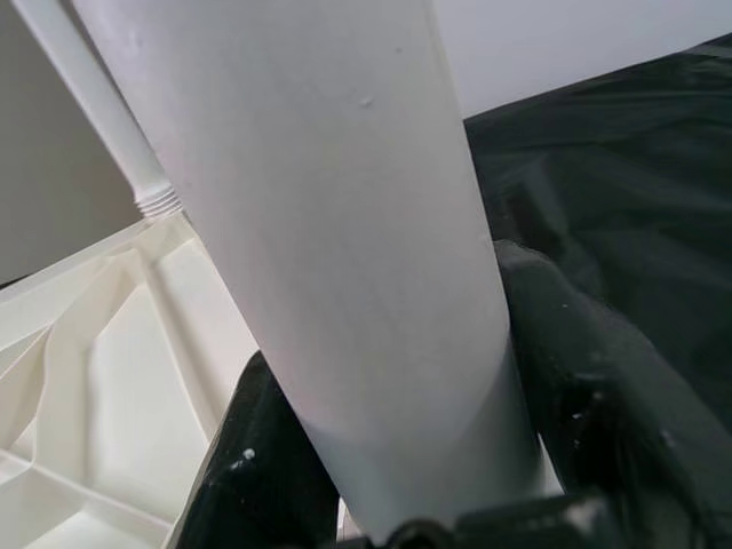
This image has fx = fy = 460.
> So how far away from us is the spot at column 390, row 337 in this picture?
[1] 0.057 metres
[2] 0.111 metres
1
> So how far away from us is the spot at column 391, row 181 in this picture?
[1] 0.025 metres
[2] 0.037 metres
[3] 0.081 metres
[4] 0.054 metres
4
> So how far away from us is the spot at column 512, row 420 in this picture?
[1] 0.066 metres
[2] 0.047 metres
1
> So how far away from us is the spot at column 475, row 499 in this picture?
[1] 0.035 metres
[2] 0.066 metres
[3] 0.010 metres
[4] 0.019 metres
2
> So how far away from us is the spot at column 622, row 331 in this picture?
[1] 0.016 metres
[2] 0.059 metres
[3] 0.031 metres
2
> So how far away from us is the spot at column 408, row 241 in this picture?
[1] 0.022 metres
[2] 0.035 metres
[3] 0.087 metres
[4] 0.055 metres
4
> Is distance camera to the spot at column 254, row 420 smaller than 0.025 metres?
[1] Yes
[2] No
2
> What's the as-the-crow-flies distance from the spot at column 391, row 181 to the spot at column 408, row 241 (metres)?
0.007 metres
